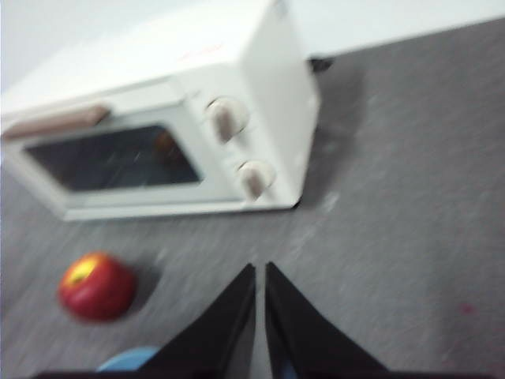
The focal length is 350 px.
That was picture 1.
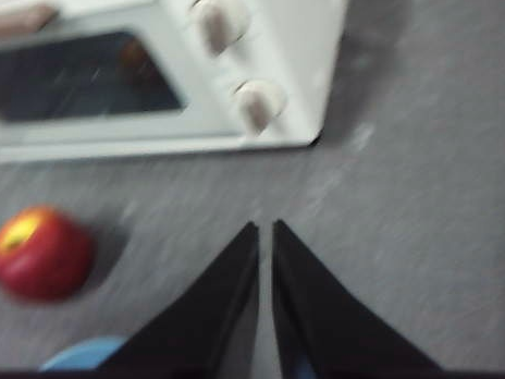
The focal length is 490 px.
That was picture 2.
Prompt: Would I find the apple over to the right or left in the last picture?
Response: left

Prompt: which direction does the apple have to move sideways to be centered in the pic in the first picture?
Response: right

